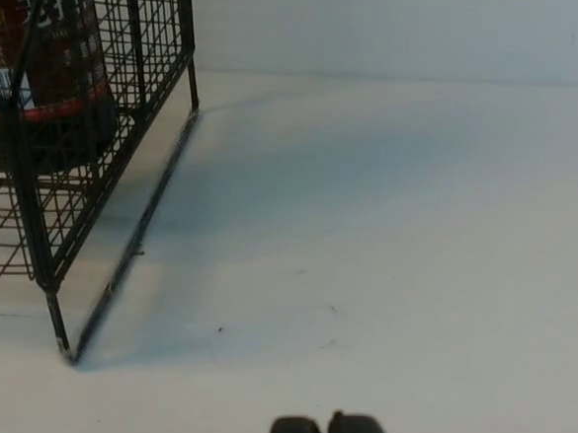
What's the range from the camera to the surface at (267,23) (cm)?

57.5

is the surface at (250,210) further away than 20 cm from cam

yes

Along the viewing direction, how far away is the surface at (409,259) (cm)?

42.2

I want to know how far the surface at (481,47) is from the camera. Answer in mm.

563

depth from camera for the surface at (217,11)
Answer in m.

0.576

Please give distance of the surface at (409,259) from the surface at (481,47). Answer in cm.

20.0

